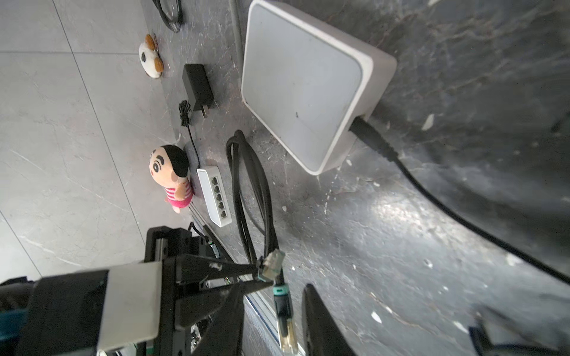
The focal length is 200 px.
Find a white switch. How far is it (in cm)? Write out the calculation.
Pixel: (214, 198)
Endpoints: (206, 166), (223, 226)
Span in the image = √((223 - 206)² + (226 - 166)²) = 62 px
True span ≈ 10.6 cm
Depth = focal length · true span / span in the image = 200 · 10.6 / 62 = 34.2 cm
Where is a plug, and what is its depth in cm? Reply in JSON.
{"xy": [285, 321], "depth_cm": 14.2}
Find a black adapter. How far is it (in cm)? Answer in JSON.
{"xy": [198, 85], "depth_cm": 27.5}
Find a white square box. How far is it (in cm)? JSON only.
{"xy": [308, 83], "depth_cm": 11.2}
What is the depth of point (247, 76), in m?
0.16
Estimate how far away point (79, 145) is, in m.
0.56
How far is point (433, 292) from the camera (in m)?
0.11
